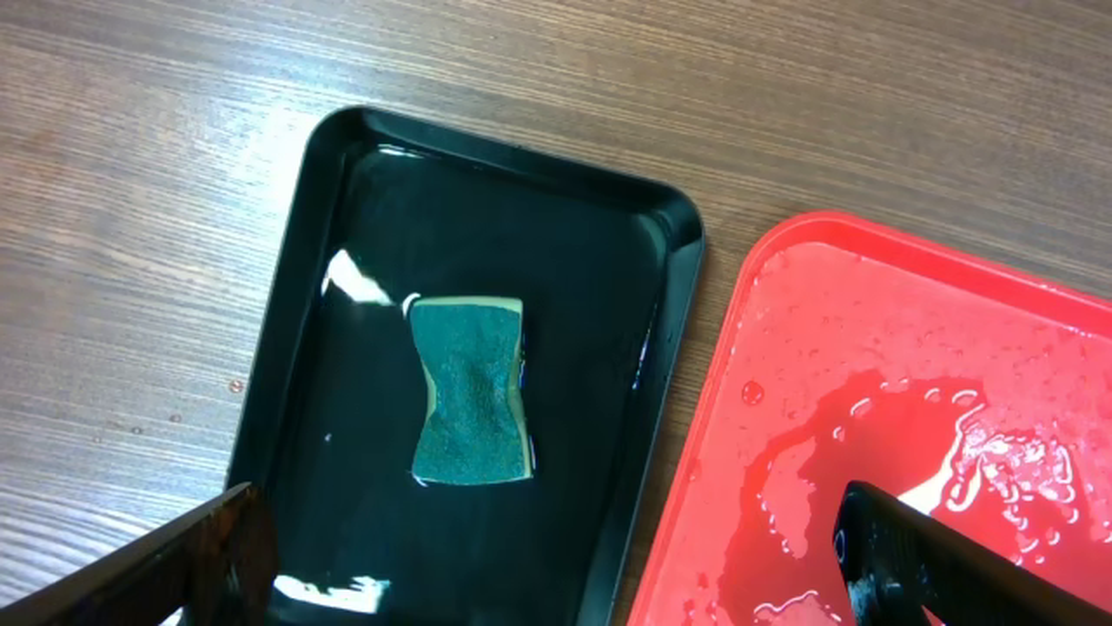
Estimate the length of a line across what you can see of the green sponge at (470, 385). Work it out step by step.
Physical size ≈ 8.9 cm
Opposite edges: (468, 299), (473, 485)
Apparent size = √((473 - 468)² + (485 - 299)²) = 186 px
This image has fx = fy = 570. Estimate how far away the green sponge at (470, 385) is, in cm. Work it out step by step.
Depth = focal length × physical size / apparent size = 570 × 8.9 / 186 = 27.3 cm
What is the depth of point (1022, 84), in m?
0.310
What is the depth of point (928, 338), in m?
0.306
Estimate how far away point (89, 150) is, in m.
0.288
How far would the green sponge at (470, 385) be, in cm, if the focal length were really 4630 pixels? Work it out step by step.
Depth = focal length × physical size / apparent size = 4630 × 8.9 / 186 = 221.5 cm
